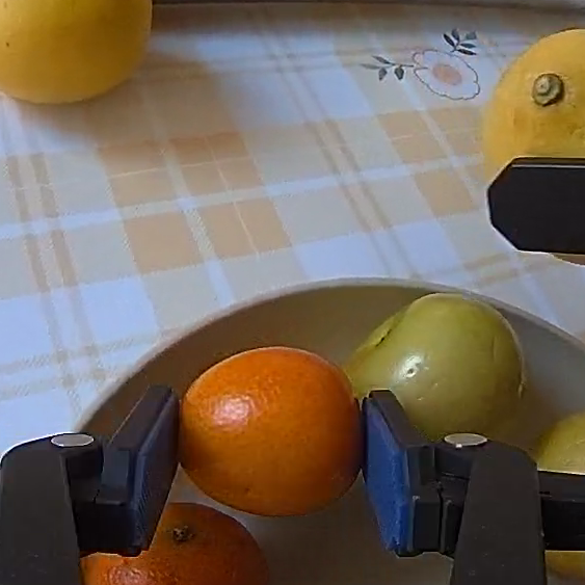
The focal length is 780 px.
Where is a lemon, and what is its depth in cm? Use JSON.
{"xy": [51, 23], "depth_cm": 21.5}
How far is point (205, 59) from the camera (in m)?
0.284
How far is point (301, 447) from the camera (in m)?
0.133
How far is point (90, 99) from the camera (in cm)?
25.8
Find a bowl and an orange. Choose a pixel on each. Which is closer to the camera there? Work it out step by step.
Bowl: at (328, 562), depth ≈ 17.8 cm
Orange: at (270, 421), depth ≈ 13.4 cm
Depths: 13.4 < 17.8
Answer: orange
